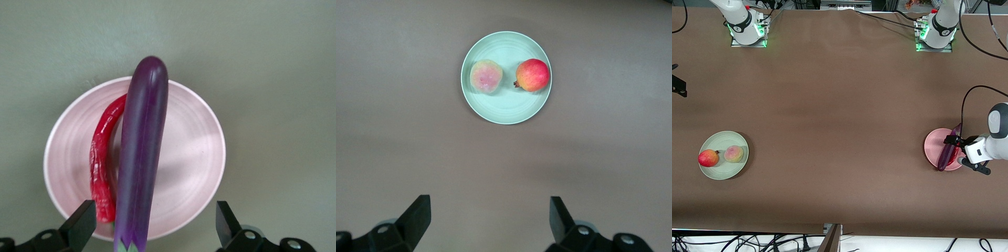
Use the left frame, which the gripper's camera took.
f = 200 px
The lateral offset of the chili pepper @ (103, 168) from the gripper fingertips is 61 millimetres left.
